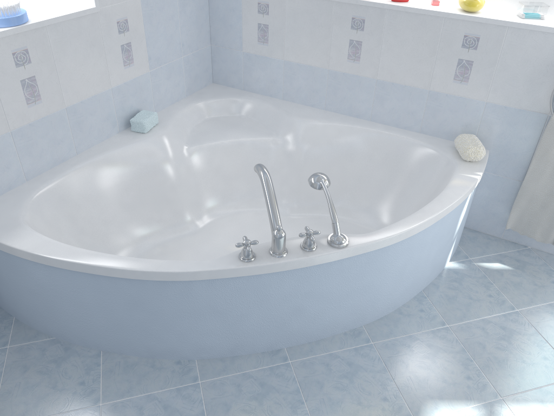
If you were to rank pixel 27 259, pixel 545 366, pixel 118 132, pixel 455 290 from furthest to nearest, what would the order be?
pixel 118 132 → pixel 455 290 → pixel 545 366 → pixel 27 259

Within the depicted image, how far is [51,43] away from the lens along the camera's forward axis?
1803 mm

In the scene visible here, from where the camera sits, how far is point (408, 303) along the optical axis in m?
2.02

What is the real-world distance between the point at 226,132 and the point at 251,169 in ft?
0.76

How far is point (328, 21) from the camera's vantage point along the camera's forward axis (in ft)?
7.48

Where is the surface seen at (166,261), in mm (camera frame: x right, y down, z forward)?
(-354, 172, 1533)

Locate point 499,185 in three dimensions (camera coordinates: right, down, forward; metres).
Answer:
(1.05, -0.11, 2.27)

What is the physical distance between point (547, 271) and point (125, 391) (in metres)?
1.88

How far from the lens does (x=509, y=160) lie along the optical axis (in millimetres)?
2185

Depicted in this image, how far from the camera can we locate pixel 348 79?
238 centimetres

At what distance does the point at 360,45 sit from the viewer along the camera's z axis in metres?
2.26

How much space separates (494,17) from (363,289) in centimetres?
122

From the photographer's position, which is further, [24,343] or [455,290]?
[455,290]

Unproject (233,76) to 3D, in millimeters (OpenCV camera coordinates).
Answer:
(-246, -743, 2705)

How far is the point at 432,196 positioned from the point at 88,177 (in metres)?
1.51

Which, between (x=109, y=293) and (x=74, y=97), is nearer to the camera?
(x=109, y=293)

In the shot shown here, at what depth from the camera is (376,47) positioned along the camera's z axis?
223 centimetres

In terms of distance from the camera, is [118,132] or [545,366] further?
[118,132]

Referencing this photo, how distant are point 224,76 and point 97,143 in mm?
899

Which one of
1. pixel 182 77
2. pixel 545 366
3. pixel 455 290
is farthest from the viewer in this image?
pixel 182 77

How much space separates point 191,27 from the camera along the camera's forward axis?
8.15 feet

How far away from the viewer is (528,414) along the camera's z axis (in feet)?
5.31

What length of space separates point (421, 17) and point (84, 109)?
1.49 meters
